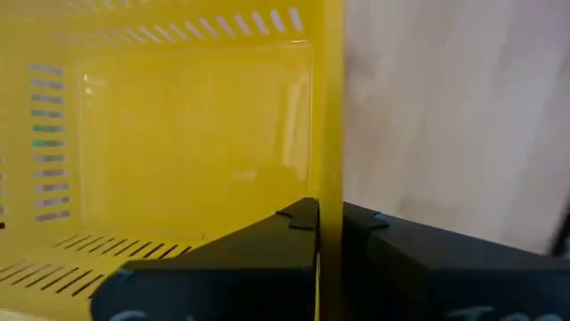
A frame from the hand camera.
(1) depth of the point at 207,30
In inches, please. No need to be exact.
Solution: 8in
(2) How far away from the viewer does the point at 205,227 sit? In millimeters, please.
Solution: 227mm
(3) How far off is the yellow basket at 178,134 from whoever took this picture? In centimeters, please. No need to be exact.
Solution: 23cm
